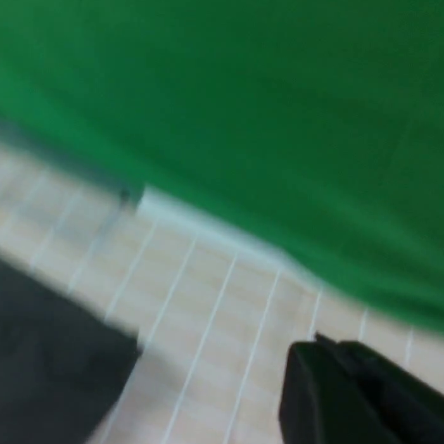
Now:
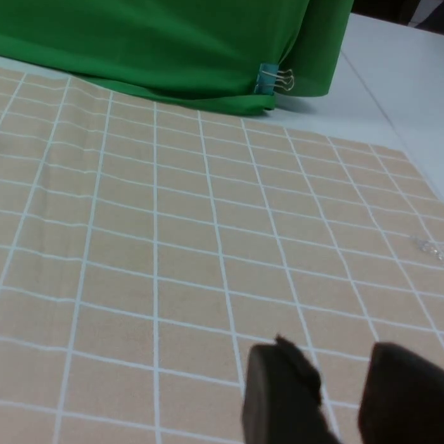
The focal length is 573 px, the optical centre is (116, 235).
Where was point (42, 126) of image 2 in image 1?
[239, 355]
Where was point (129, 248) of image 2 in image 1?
out of view
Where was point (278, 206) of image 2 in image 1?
out of view
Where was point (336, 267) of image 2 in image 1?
out of view
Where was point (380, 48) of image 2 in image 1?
out of view
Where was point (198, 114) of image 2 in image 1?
[410, 329]
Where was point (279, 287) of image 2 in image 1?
out of view
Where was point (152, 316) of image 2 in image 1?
out of view
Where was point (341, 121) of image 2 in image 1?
out of view
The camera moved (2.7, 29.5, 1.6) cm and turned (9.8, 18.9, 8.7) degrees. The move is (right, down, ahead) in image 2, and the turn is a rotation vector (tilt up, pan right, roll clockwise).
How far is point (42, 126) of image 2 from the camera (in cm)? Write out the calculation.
Match in image 1: (239, 355)
Lens distortion: small
Corrected for the turn = (239, 355) rotated by (-9.8, -18.9, -8.7) degrees = (74, 452)
Parallax in y = 452 - 126 = 326 px
Pixels from centre = 452 - 235 = 217 px
Depth = (focal length * move down - pixels from centre * move ahead) / parallax = (573 * 29.5 - 217 * 1.6) / 326 = (16903.5 - 347.2) / 326 = 16556.3 / 326 = 50.8 cm
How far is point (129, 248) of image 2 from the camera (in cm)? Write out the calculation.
Match in image 1: out of view, so can't triangulate
Depth by eye: about 38.5 cm
